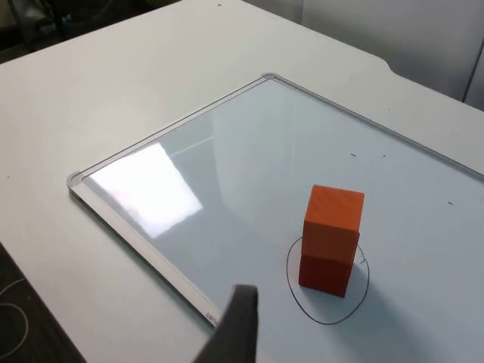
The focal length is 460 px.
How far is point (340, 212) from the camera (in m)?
0.42
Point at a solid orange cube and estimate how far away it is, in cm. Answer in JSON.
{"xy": [333, 213], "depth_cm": 41.8}
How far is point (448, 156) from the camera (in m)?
0.65
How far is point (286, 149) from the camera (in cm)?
65.3
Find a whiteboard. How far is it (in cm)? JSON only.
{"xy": [207, 197], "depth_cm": 58.2}
